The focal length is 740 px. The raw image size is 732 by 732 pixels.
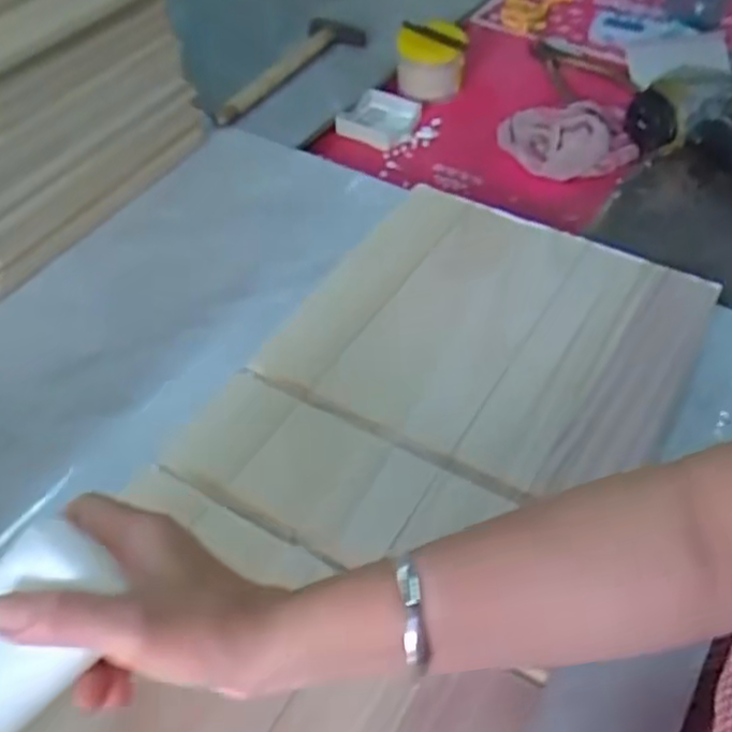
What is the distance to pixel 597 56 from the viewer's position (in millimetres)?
951

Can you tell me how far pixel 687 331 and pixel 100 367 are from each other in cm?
45.9

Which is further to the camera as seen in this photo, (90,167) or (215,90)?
(215,90)

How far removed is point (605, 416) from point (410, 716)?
0.25 m

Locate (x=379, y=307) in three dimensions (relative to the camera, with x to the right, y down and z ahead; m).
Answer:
(0.011, -0.048, 0.609)

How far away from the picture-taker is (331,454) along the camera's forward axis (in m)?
0.51

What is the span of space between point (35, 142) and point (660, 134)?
0.59 m

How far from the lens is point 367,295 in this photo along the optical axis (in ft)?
2.02

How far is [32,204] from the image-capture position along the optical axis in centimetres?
62.8

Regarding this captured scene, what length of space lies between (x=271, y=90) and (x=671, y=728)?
2.350ft

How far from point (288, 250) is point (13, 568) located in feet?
1.33

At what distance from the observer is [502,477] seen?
0.50 m

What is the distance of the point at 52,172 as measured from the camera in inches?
24.91

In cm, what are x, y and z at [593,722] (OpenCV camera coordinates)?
(12.2, 19.2, 39.9)

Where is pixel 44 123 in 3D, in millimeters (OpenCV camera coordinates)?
(-262, -198, 605)

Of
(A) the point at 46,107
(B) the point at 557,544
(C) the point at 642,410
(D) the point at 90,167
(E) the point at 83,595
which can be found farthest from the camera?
(D) the point at 90,167

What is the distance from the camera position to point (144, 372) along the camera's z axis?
57.3 cm

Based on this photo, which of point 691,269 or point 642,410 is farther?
point 691,269

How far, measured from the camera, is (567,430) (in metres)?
0.52

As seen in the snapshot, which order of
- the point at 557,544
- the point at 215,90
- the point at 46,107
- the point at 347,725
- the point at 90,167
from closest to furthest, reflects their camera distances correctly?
the point at 557,544, the point at 347,725, the point at 46,107, the point at 90,167, the point at 215,90

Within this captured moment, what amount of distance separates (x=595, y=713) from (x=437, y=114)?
25.38 inches

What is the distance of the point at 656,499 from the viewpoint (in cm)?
34.8

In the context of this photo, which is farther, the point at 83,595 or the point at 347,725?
the point at 347,725
